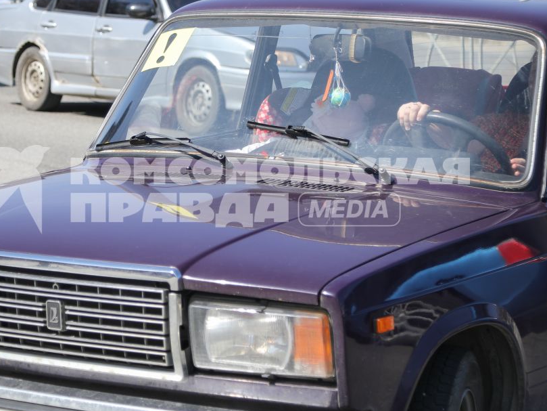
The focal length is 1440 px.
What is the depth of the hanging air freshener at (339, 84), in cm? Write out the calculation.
Edges: (339, 60), (335, 107)
True size: about 15.4 cm
Apparent size = sqrt((339 - 335)^2 + (107 - 60)^2) = 47 px
Depth = focal length * true size / apparent size = 1440 * 15.4 / 47 = 471.8 cm
